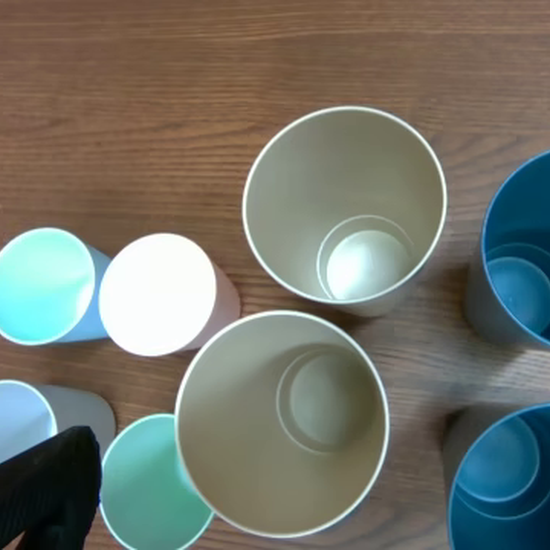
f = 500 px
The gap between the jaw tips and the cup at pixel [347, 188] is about 9.3 in.
